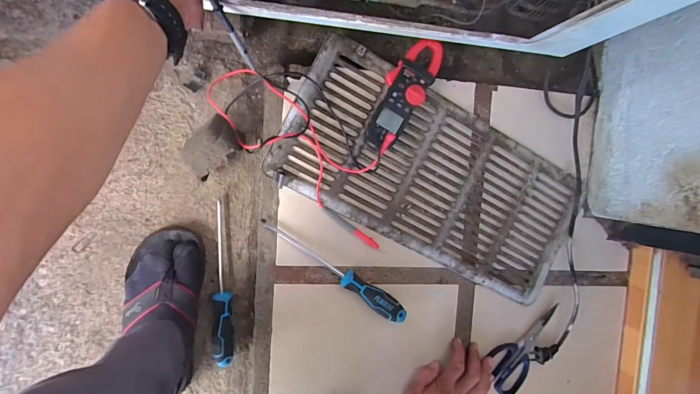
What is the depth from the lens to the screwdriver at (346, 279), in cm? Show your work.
Opposite edges: (260, 221), (405, 318)
Physical span across the view ≈ 25.7 cm
Apparent span = sqrt((405 - 260)^2 + (318 - 221)^2) = 174 px
Focal length ≈ 360 px
Distance from the camera = focal length * physical span / apparent span = 360 * 25.7 / 174 = 53.2 cm
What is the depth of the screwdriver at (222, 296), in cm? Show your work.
Opposite edges: (219, 199), (223, 368)
Physical span across the view ≈ 25.9 cm
Apparent span = sqrt((223 - 219)^2 + (368 - 199)^2) = 169 px
Distance from the camera = focal length * physical span / apparent span = 360 * 25.9 / 169 = 55.2 cm
